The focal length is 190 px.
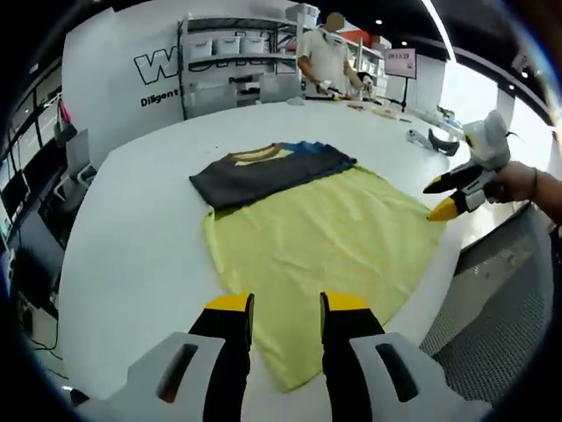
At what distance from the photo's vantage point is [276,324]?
155 millimetres

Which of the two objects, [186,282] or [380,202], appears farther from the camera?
[380,202]

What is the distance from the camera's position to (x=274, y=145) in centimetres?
46.2

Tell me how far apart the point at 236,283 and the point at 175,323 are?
8.6 cm

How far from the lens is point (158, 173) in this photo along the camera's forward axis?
378mm

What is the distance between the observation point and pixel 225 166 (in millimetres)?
377

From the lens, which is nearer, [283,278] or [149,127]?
[283,278]

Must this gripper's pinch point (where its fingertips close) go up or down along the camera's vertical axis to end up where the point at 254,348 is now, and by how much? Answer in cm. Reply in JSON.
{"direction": "down", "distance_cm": 7.6}

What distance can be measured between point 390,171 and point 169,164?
553 millimetres

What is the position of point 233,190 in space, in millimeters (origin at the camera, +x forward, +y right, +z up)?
(303, -88, 34)

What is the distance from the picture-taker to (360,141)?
1.745 feet

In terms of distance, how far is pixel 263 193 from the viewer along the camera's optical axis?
0.982 ft

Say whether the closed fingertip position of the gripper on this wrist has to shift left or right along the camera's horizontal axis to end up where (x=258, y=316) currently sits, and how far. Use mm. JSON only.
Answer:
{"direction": "left", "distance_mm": 24}

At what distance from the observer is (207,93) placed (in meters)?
1.550

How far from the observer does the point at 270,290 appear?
18.3cm

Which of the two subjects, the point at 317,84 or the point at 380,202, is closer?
the point at 380,202

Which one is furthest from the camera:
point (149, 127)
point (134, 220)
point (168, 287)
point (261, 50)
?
point (149, 127)

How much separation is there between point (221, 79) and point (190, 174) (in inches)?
100.92

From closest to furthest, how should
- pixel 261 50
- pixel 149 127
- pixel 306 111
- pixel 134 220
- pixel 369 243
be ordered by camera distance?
pixel 369 243 < pixel 134 220 < pixel 306 111 < pixel 261 50 < pixel 149 127

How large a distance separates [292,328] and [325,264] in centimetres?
8.4

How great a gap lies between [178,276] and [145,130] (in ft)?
8.537

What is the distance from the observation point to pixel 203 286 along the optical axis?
183 mm

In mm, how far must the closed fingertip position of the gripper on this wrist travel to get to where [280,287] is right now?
69

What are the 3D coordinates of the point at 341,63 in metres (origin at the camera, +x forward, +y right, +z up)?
(1.129, 0.456, 1.202)

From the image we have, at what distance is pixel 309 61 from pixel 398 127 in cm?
91.0

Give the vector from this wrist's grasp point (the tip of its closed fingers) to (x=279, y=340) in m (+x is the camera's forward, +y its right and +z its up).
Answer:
(0.018, -0.003, -0.069)

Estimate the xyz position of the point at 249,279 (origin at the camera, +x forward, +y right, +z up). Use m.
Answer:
(0.192, -0.039, -0.075)
